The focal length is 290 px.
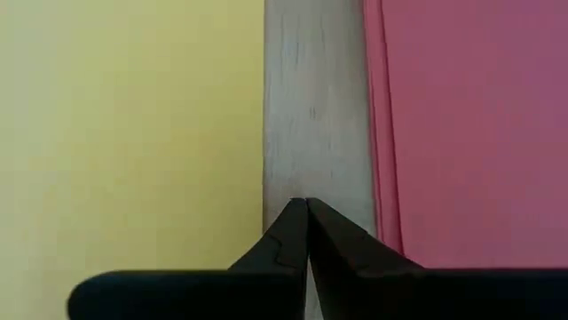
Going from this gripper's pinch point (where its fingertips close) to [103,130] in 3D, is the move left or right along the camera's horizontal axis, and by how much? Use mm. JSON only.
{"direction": "left", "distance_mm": 73}

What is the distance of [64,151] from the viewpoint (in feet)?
0.323

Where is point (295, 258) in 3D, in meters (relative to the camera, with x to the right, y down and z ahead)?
(0.003, 0.020, 0.061)

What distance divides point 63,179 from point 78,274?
0.032 meters

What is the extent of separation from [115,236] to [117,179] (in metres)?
0.019

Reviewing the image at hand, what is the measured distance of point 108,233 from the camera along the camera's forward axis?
3.81 inches

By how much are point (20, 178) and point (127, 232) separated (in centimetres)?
4.0

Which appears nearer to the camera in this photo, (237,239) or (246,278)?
(246,278)

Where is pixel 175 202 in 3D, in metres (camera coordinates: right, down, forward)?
(-0.037, 0.014, 0.099)

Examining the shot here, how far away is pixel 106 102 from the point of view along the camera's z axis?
0.101m

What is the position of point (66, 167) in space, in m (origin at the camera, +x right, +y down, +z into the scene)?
(-0.074, 0.002, 0.098)

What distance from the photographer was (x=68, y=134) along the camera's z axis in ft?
0.325

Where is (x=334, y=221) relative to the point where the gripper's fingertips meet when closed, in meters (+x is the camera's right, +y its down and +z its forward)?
(0.004, -0.001, -0.028)

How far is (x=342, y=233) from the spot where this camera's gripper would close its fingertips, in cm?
3.6

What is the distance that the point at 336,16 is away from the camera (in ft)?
0.359

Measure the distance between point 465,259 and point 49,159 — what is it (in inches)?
6.15

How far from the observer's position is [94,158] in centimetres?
9.9

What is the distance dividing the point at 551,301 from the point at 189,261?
91 millimetres

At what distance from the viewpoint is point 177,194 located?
0.099m

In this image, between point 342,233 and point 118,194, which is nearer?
point 342,233

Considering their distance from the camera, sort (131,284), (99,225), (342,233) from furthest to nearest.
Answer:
(99,225) → (342,233) → (131,284)

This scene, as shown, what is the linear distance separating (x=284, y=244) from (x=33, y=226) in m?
0.088

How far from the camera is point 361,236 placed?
0.072 metres

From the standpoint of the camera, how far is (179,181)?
10.0 cm

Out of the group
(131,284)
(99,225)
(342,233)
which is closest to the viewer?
(131,284)

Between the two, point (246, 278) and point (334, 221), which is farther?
point (334, 221)
